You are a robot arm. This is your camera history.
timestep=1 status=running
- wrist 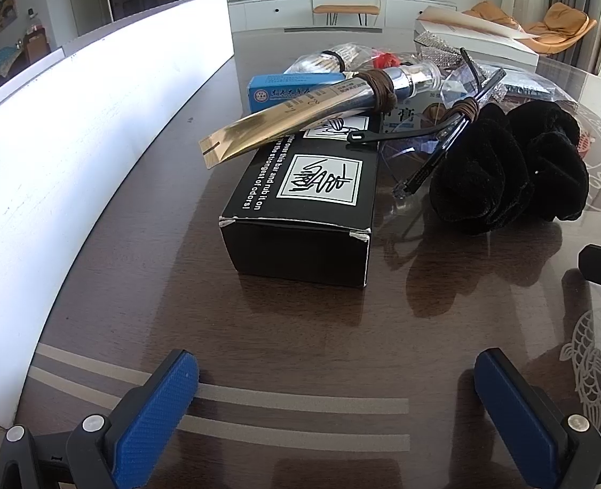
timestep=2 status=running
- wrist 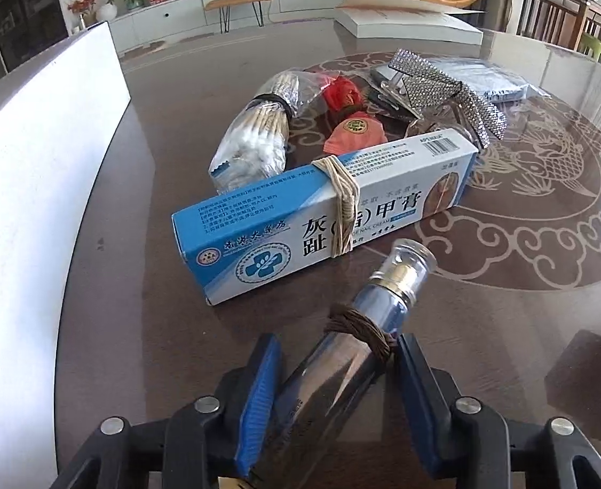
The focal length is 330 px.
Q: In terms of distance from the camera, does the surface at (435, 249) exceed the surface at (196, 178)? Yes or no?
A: No.
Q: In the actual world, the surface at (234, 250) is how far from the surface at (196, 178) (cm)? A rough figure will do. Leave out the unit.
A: 11
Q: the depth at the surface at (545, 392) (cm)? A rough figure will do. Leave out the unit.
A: 10
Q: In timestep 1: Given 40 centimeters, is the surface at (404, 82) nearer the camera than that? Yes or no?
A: Yes.
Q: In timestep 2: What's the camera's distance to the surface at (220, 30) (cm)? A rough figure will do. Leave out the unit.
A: 225
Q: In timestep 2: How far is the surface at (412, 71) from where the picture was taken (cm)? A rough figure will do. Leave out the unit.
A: 17
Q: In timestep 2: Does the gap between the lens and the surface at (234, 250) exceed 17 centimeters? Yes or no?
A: No.
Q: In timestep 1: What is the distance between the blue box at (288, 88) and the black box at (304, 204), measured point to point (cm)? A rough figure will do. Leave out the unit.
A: 11
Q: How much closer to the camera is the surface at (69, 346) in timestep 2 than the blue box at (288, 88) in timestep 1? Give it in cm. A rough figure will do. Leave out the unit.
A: 5
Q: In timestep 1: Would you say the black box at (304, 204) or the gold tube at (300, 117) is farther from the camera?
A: gold tube
